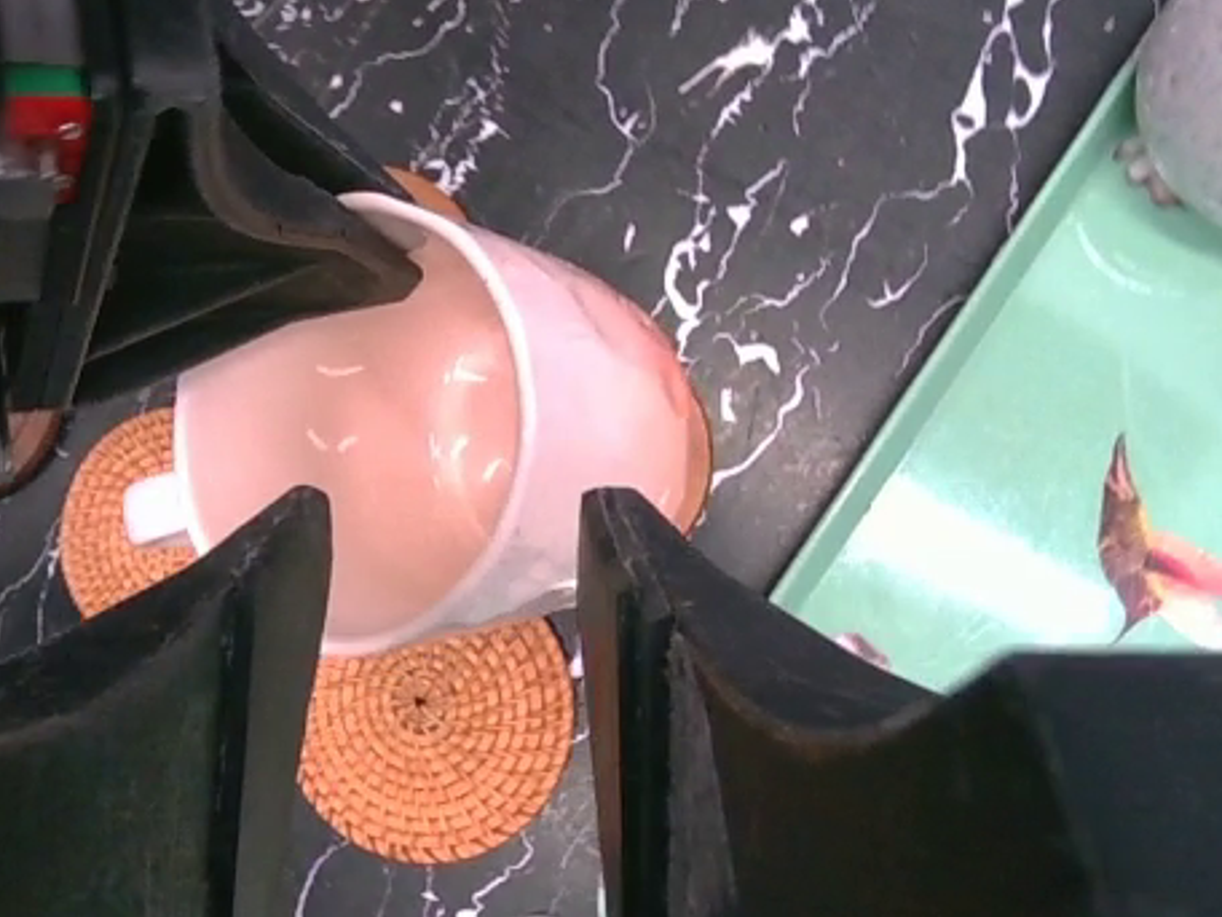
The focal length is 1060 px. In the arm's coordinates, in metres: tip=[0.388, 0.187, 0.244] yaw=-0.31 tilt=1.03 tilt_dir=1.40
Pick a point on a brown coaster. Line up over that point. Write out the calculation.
Brown coaster: at (435, 757)
Going straight down, the gripper lands at: (499, 509)
Offset right in the image ~ -0.063 m
Offset up in the image ~ -0.082 m
Image right, in the arm's axes = (cos(yaw), sin(yaw)) = (cos(-0.31), sin(-0.31)) = (0.952, -0.305)
Image up, in the arm's axes = (-sin(yaw), cos(yaw)) = (0.305, 0.952)
Move = offset right * image right + offset up * image up = -0.063 * (0.952, -0.305) + (-0.082) * (0.305, 0.952) = (-0.085, -0.059) m
Goal = tip + move = (0.388, 0.187) + (-0.085, -0.059) = (0.303, 0.128) m
Distance to move = sqrt((-0.085)**2 + (-0.059)**2) = 0.103 m
Lined up to begin with (within 0.02 m)? 0.103 >= 0.02, so no
